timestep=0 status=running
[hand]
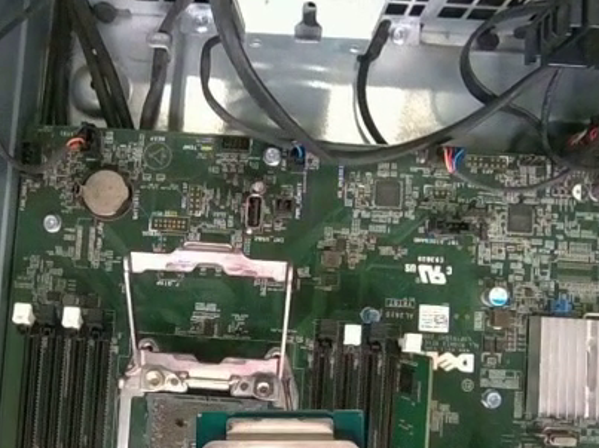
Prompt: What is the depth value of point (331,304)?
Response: 25.6 cm

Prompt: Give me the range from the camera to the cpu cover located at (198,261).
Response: 25.4 cm

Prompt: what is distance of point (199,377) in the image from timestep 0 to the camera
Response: 24.2 cm

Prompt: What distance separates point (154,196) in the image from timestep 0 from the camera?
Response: 25.7 cm

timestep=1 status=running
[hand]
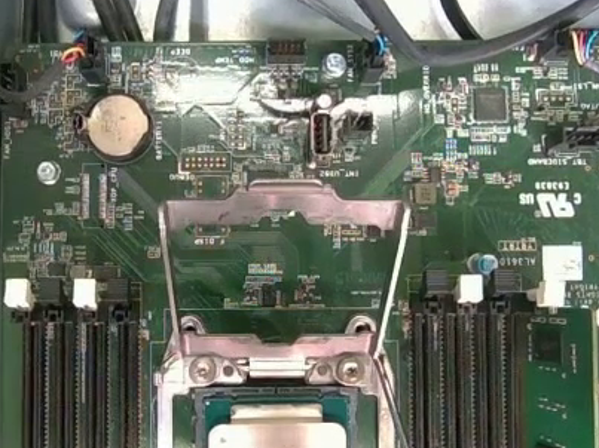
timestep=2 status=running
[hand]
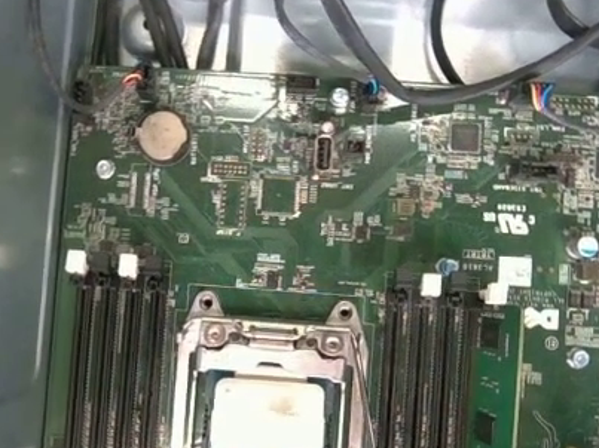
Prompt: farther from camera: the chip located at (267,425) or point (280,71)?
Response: point (280,71)

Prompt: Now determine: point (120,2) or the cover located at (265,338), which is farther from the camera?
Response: point (120,2)

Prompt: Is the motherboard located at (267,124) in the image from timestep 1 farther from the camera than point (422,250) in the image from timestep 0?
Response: no

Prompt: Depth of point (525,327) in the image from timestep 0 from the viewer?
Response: 26.1 cm

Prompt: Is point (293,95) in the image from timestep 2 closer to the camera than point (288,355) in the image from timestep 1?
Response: no

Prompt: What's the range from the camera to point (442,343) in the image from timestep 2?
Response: 23.5 cm

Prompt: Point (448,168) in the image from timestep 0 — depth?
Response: 25.1 cm

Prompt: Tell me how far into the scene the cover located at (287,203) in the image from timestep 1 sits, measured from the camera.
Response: 19.3 cm

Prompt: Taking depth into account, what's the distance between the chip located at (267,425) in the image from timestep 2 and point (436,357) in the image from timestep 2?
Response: 7.1 cm

